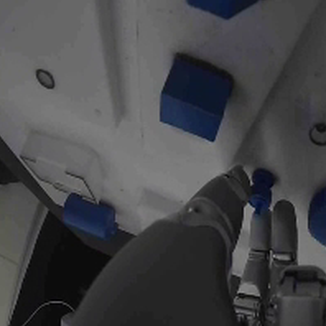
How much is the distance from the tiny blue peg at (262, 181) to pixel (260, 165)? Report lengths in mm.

8 mm or so.

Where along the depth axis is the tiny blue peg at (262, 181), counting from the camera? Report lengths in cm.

About 11.9 cm.

